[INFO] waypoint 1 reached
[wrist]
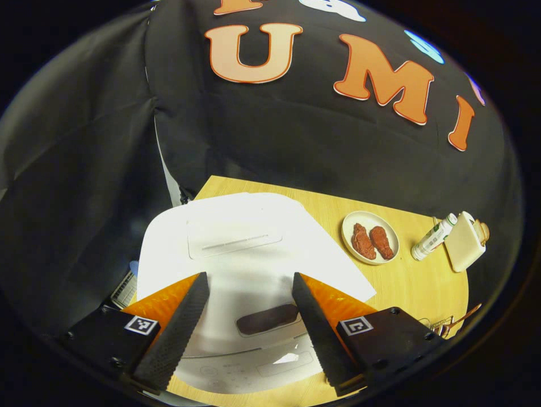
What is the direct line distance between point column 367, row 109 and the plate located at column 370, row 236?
16.6 inches
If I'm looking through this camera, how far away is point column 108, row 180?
17.4 inches
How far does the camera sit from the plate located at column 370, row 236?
17.8 inches
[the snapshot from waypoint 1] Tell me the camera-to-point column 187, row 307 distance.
3.5 inches
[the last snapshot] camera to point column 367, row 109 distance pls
16.3 inches
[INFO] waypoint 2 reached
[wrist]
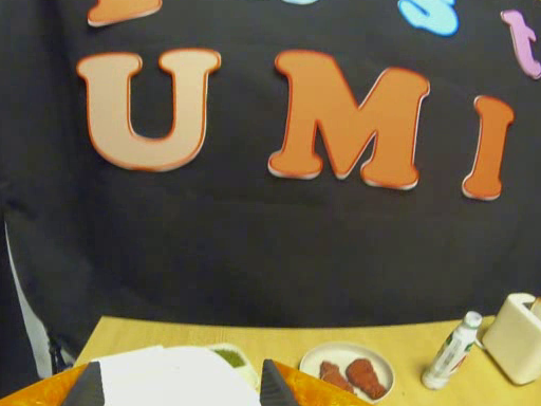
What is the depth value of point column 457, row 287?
33.0 inches
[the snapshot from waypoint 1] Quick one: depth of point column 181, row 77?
17.8 inches
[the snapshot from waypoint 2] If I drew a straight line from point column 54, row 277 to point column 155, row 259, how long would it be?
13.5 inches
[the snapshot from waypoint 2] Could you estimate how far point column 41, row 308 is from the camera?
31.3 inches
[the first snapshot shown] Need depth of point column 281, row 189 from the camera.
24.1 inches
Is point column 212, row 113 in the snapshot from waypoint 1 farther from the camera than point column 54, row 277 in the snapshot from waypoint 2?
no
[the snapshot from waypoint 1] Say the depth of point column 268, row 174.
27.1 inches
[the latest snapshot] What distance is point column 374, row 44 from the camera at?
24.2 inches
